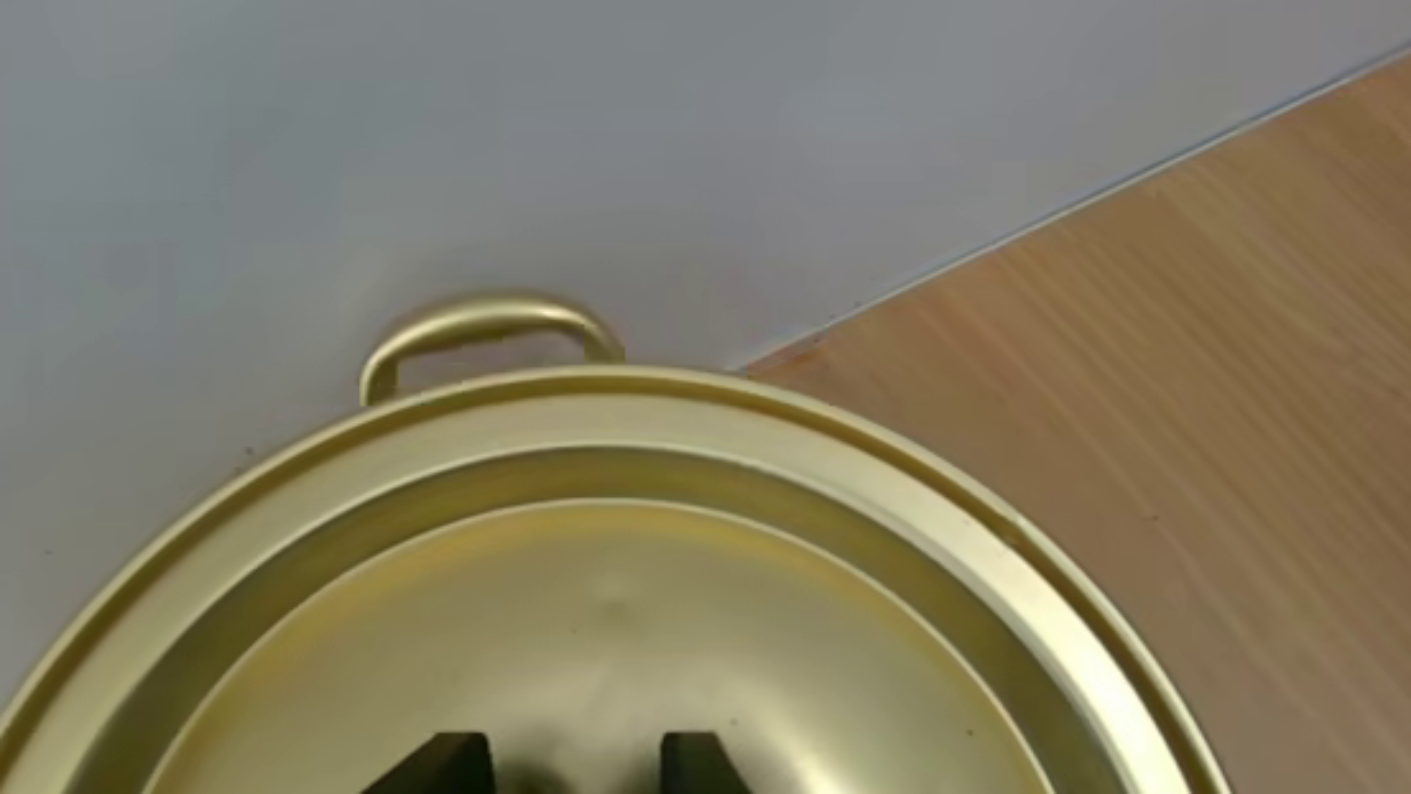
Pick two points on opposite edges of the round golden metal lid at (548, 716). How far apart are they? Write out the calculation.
True size ≈ 15.5 cm
Endpoints: (42, 666), (1223, 784)
Apparent size = √((1223 - 42)² + (784 - 666)²) = 1187 px
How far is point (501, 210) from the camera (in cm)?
18.6
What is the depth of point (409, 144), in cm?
16.3
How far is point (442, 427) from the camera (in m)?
0.14
